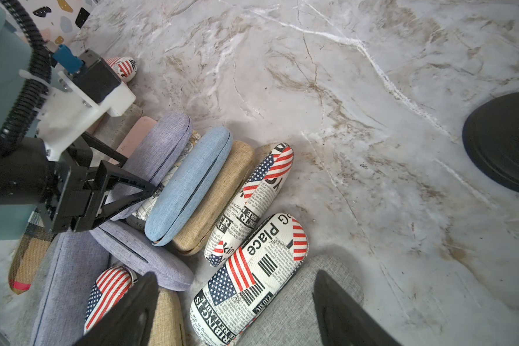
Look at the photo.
Which side edge of the image, right or left, would the lavender case at pixel (165,138) reach first if pushed sideways along the shortest route out? -> Left
If we cropped this photo down to only its left half, would the part of the lavender case at pixel (165,138) still be in it? -> Yes
